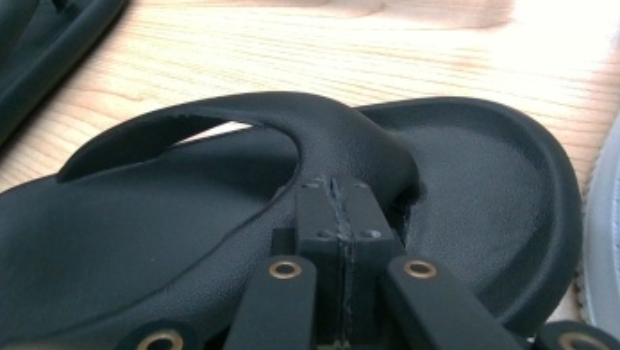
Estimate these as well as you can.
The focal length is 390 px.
Where along the depth axis is pixel column 52, row 320, counting from the camera? (Unit: centimetres) Digits only.
16.1
Report the depth value at pixel column 594, row 63. (Unit: centimetres) Digits only.
17.4
Is pixel column 333, row 65 set back farther from the camera than pixel column 100, row 90?
No
How much distance separates the camera from pixel column 383, row 47? (Unit: centimetres) Digits only.
20.7
Quick one: depth of pixel column 547, row 111? (Unit: centimetres) Digits only.
17.0
